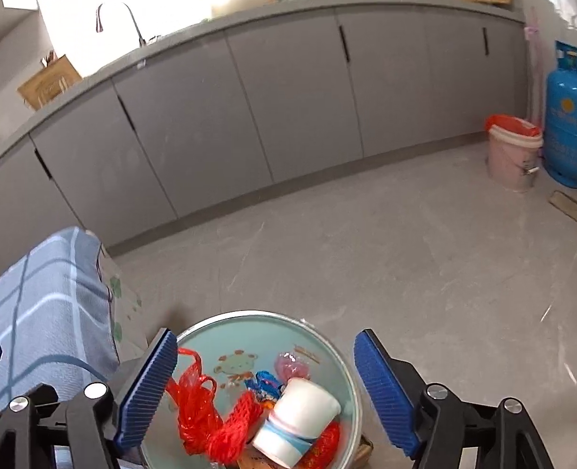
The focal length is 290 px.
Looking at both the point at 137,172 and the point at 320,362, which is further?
the point at 137,172

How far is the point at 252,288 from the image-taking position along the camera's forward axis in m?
0.883

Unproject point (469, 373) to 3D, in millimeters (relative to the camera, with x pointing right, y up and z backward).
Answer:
(424, -303, -518)

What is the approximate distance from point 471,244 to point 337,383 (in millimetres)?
781

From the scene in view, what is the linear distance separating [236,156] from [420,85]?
84.4 cm

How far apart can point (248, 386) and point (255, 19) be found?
1.038 m

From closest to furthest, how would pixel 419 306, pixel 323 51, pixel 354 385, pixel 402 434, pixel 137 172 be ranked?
pixel 402 434 < pixel 354 385 < pixel 419 306 < pixel 323 51 < pixel 137 172

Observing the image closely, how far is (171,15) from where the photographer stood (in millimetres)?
1088

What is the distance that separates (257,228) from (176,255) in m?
0.344

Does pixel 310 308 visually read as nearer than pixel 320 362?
No

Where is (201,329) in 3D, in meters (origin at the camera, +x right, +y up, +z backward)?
(-0.093, -0.101, -0.292)

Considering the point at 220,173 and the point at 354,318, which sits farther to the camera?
the point at 220,173

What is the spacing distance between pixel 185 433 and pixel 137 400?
0.864ft

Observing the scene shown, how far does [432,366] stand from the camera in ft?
1.843

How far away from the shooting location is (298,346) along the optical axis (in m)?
0.304

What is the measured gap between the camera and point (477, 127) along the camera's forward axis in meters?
1.217

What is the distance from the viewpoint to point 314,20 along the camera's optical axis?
0.832m

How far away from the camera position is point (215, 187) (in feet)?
3.706

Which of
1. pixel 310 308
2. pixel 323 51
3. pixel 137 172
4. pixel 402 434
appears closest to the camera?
pixel 402 434

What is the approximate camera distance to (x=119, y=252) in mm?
1189

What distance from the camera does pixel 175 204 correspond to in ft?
3.685

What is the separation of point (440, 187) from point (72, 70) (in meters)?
1.791

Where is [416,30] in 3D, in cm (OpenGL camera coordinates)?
(54.0, 84.4, -89.7)
